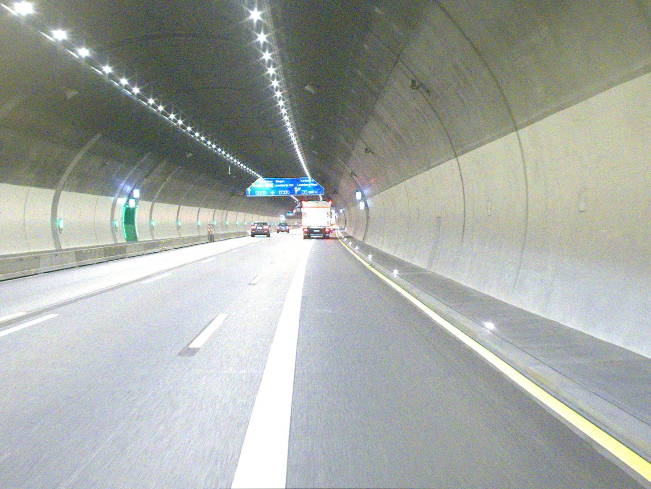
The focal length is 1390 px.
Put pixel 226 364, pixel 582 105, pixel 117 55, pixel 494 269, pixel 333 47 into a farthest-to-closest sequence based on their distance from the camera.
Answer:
pixel 117 55 > pixel 333 47 > pixel 494 269 > pixel 582 105 > pixel 226 364

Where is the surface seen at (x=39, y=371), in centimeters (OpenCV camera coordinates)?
(-291, 128, 1418)

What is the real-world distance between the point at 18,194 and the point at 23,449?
51159mm

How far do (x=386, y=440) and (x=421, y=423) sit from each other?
1.06 metres

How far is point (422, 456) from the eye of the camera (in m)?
9.20

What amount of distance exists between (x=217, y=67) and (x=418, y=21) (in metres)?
34.1

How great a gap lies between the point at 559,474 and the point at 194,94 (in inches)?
2515

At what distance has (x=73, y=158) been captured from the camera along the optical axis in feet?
219

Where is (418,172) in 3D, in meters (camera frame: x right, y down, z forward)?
(3.38, -2.58, 50.50)

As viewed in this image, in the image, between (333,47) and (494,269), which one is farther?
(333,47)

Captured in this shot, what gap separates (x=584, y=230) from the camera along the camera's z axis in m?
19.9

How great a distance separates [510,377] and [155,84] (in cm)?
5134

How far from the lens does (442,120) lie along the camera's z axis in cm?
3572

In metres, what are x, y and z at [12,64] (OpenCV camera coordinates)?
(-10.05, -5.74, 44.67)

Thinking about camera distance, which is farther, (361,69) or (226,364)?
(361,69)

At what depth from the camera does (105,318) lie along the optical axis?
21602 mm

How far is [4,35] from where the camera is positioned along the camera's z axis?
4068 cm

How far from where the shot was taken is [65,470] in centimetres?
863

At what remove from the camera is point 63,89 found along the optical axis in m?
53.3

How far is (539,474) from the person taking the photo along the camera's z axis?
8470 millimetres

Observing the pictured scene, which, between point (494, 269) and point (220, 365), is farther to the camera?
point (494, 269)

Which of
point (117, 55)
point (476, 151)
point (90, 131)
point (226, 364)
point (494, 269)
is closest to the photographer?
point (226, 364)

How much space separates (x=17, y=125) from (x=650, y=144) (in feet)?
132
